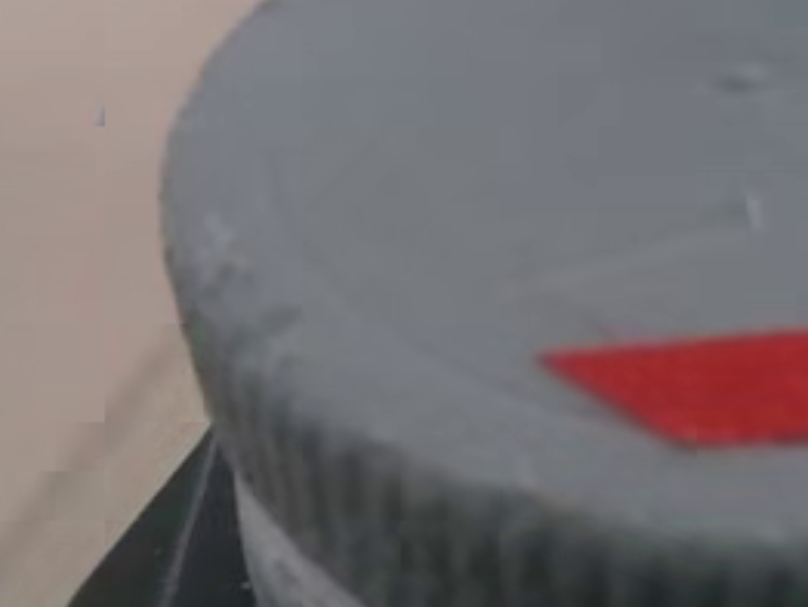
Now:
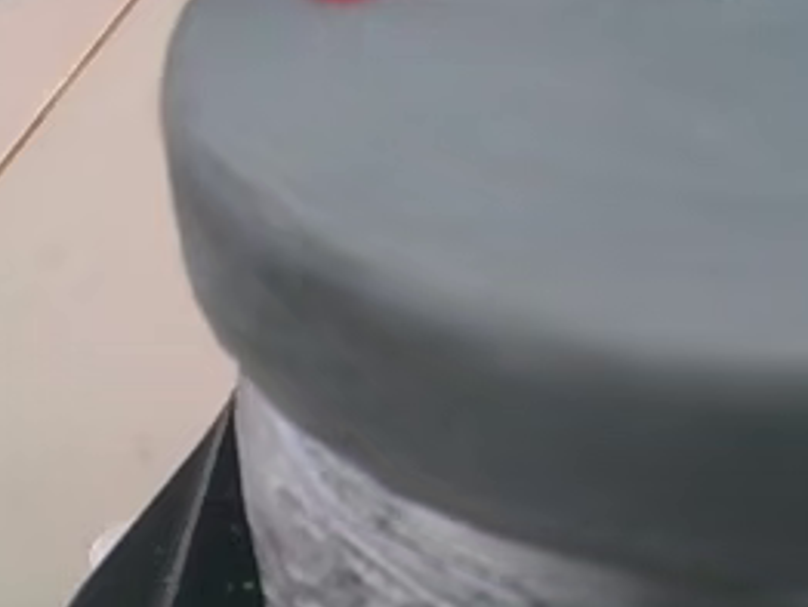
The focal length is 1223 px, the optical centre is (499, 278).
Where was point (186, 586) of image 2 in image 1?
on the gripper
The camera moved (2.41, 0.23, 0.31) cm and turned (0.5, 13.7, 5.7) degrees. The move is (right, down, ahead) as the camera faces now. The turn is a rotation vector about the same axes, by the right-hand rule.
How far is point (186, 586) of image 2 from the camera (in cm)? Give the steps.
Same point in image 1: it moves with the camera, so can't triangulate
Depth by eye ≈ 6.6 cm
